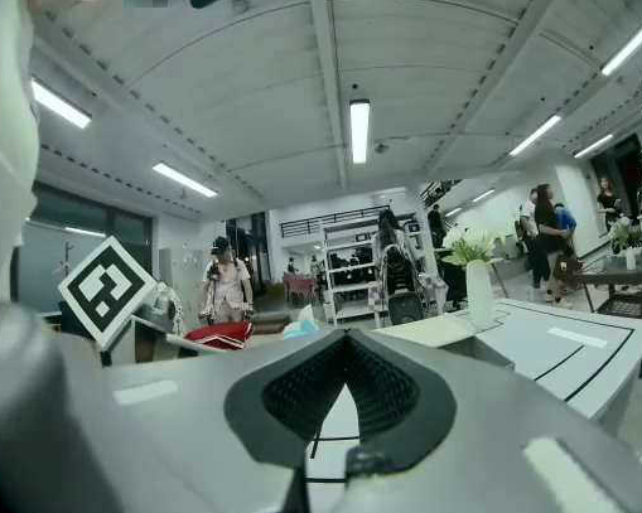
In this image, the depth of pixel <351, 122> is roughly 1.77 m.
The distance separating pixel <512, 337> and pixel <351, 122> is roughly 2.22 m.
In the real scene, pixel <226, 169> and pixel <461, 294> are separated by 4.00 m, point to point.
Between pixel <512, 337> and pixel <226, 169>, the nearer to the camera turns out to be pixel <512, 337>.
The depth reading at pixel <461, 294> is 1.99 m.
